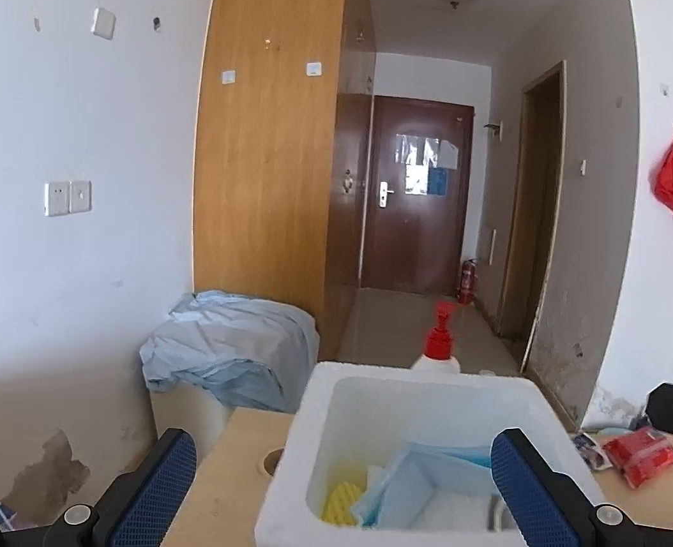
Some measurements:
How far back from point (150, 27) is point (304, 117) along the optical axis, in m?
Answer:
Depth-wise, point (304, 117) exceeds point (150, 27) by 0.44 metres.
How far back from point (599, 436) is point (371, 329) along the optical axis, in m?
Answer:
Depth-wise, point (371, 329) exceeds point (599, 436) by 2.51 metres.
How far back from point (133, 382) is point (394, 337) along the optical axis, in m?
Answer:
Depth-wise, point (394, 337) exceeds point (133, 382) by 1.60 metres.
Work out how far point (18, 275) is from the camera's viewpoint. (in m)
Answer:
Measured from the camera, point (18, 275) is 0.70 metres away.
